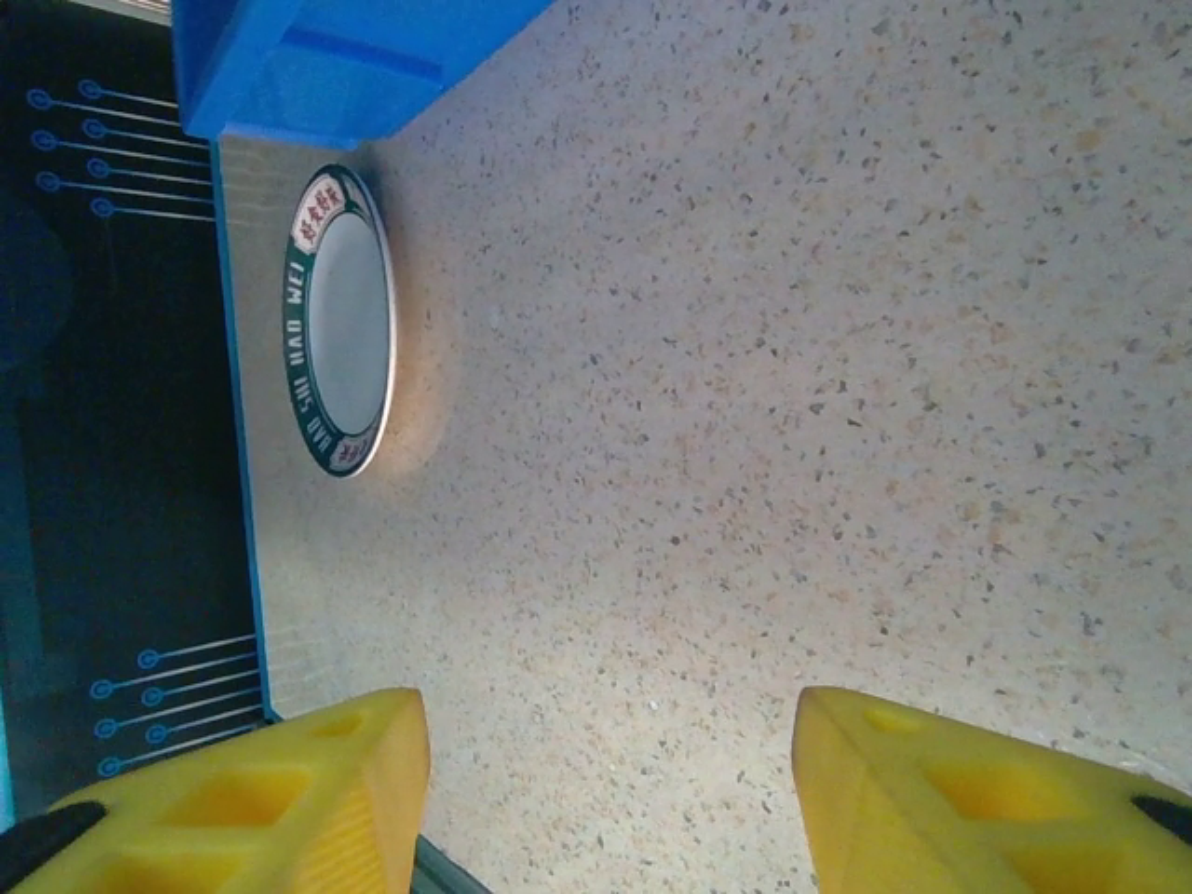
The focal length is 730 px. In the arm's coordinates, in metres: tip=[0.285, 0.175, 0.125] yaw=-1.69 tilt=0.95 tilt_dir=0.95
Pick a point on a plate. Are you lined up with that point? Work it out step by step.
Plate: pixel (338, 278)
Going straight down, the gripper lands at: (997, 583)
Error right in the image ≈ -0.384 m
Error up in the image ≈ 0.126 m
Image right, in the arm's axes = (cos(yaw), sin(yaw)) = (cos(-1.69), sin(-1.69)) = (-0.119, -0.993)
Image up, in the arm's axes = (-sin(yaw), cos(yaw)) = (0.993, -0.119)
Move = error right · image right + error up · image up = -0.384 · (-0.119, -0.993) + 0.126 · (0.993, -0.119) = (0.171, 0.366) m
New position = tip + move = (0.285, 0.175) + (0.171, 0.366) = (0.456, 0.541) m
Length of the move = √(0.171² + 0.366²) = 0.404 m
Lined up (within 0.02 m)? 0.404 ≥ 0.02, so no
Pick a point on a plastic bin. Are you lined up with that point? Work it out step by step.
Plastic bin: pixel (317, 73)
Going straight down, the gripper lands at: (997, 583)
Error right in the image ≈ -0.240 m
Error up in the image ≈ 0.183 m
Image right, in the arm's axes = (cos(yaw), sin(yaw)) = (cos(-1.69), sin(-1.69)) = (-0.119, -0.993)
Image up, in the arm's axes = (-sin(yaw), cos(yaw)) = (0.993, -0.119)
Move = error right · image right + error up · image up = -0.240 · (-0.119, -0.993) + 0.183 · (0.993, -0.119) = (0.210, 0.217) m
New position = tip + move = (0.285, 0.175) + (0.210, 0.217) = (0.495, 0.392) m
Length of the move = √(0.210² + 0.217²) = 0.302 m
Lined up (within 0.02 m)? 0.302 ≥ 0.02, so no
